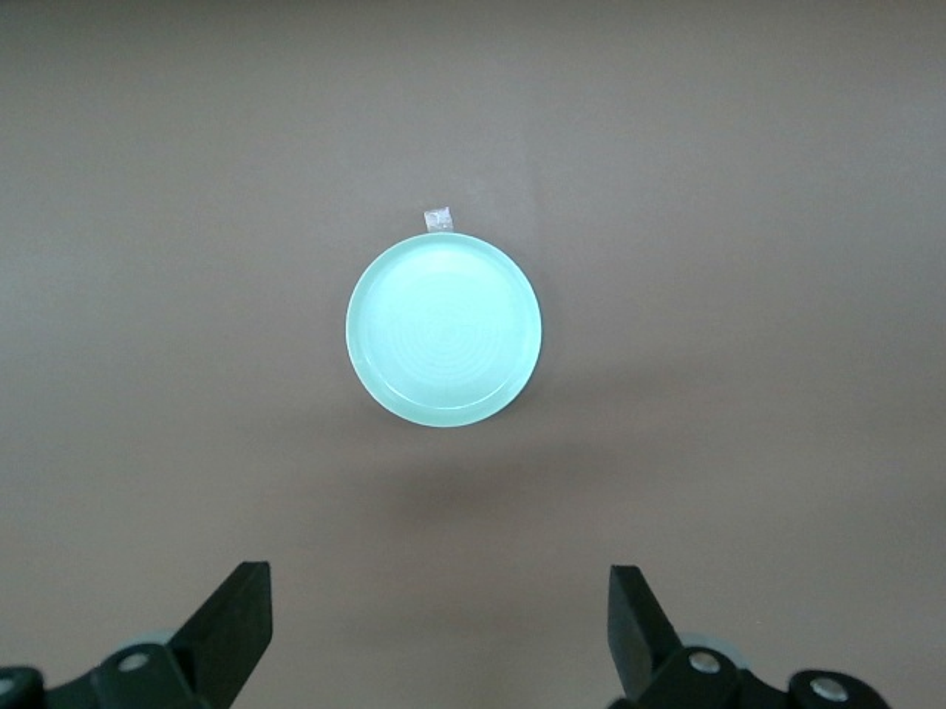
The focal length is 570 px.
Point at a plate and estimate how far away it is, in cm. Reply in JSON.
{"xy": [445, 318], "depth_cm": 55.5}
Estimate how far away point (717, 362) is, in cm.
56.0
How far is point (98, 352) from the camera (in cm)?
56.1
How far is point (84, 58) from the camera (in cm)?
52.6
